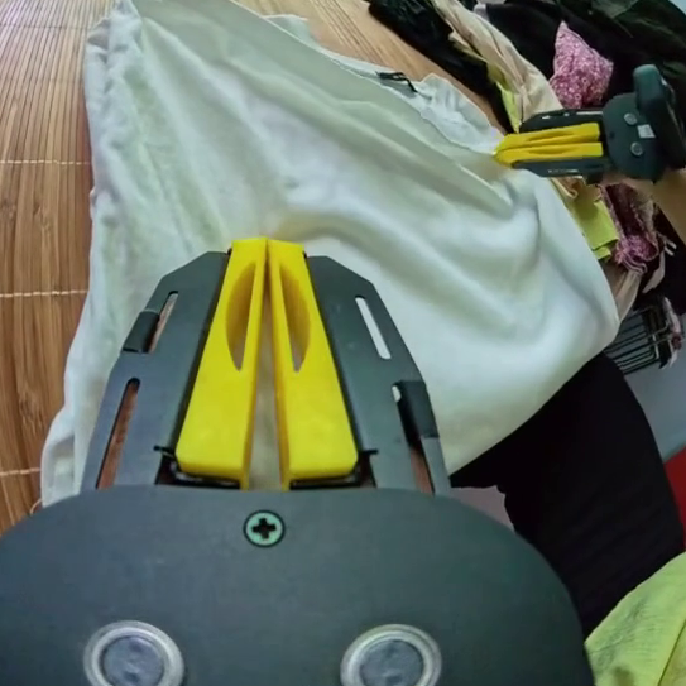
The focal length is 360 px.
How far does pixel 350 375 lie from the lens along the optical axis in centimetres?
8.4

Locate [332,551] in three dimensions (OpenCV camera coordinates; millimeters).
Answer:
(0, 33, 53)

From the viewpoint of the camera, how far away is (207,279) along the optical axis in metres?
0.096

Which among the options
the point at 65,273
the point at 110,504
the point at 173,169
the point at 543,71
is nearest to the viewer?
the point at 110,504

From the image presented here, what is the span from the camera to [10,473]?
83 millimetres

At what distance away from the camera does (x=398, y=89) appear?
1.031 feet

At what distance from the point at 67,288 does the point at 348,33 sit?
1.395 feet

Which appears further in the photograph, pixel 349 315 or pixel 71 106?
pixel 71 106

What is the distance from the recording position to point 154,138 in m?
0.133

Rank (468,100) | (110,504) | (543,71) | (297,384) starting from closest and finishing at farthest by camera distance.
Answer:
(110,504), (297,384), (468,100), (543,71)

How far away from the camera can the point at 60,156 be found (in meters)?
0.113

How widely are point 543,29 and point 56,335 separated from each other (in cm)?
104.5

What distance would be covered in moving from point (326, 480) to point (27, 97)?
21.8cm

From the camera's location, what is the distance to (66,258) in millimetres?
109

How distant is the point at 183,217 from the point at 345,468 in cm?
12.2

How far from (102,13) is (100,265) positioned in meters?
0.223

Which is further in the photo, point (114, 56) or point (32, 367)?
point (114, 56)

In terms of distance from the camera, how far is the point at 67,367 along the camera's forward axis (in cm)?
10.1

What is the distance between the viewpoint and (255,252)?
111mm

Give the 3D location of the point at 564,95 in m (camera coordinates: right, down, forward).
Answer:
(0.490, -0.454, 0.552)

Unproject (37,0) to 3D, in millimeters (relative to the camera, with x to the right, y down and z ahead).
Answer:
(-211, -236, 105)

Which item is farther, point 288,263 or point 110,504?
point 288,263

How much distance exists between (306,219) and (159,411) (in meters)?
0.131
